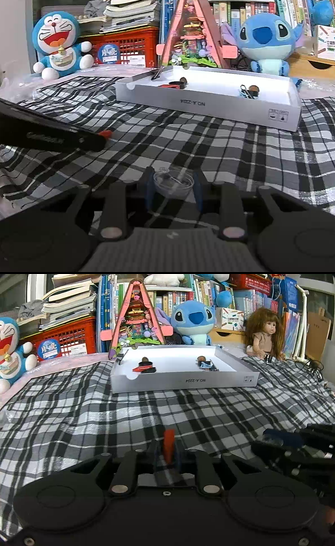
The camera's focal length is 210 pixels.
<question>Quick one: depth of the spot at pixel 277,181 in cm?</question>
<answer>16.6</answer>
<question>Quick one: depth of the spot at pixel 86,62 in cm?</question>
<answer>67.1</answer>
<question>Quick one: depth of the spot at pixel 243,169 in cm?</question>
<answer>18.3</answer>
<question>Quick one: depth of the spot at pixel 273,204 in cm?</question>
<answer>6.9</answer>
